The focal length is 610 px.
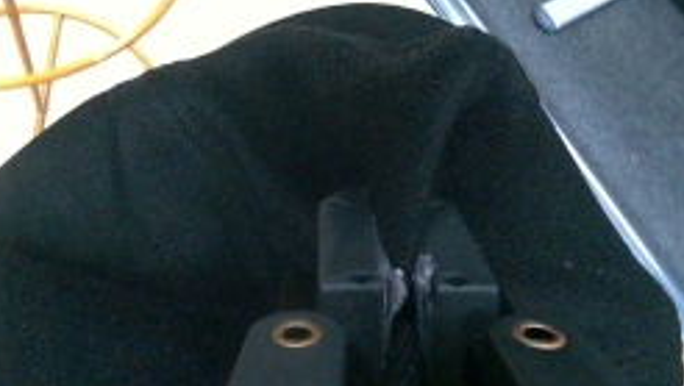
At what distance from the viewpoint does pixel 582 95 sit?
139.5 centimetres

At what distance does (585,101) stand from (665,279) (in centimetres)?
42.5

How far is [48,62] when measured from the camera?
390 mm

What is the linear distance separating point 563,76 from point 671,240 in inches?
17.06

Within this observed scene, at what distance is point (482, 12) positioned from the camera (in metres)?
1.39

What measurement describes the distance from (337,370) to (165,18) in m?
0.41

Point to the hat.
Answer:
[193, 242]

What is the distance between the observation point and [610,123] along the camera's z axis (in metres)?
1.39

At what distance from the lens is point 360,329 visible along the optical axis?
0.267 feet

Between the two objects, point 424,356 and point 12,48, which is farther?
point 12,48

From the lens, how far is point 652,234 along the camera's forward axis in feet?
4.35

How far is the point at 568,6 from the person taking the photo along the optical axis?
4.701 feet

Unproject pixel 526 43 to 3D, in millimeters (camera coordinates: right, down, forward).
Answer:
(419, -340, 1397)

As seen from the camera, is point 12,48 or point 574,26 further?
point 574,26

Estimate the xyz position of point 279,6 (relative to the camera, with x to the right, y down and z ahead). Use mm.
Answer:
(-48, -143, 469)

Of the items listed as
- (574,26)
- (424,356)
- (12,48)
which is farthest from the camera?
(574,26)

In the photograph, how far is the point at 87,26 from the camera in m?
0.41
